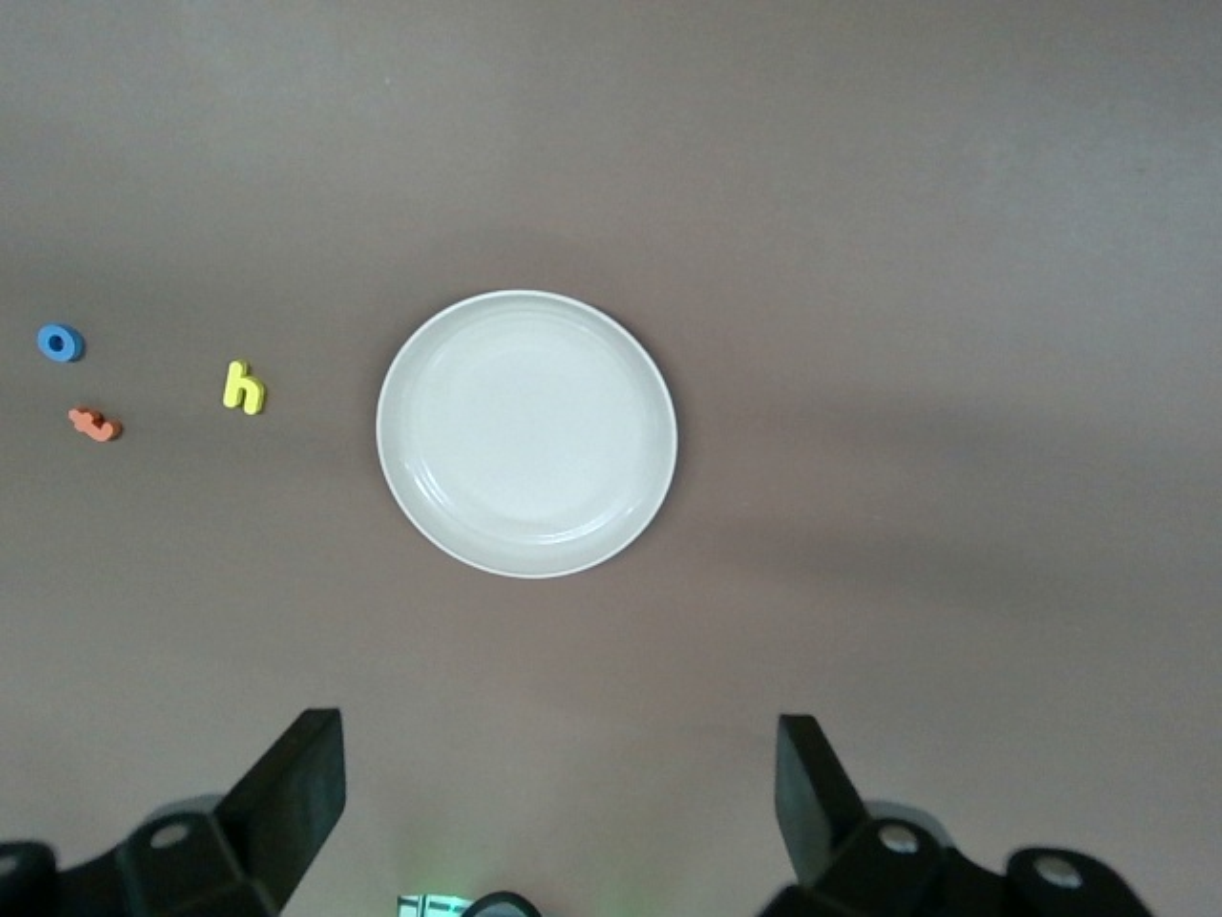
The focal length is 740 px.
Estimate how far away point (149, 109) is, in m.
0.46
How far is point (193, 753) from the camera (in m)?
0.61
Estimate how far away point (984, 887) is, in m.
0.10
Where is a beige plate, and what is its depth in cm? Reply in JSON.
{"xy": [526, 434], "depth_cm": 50.8}
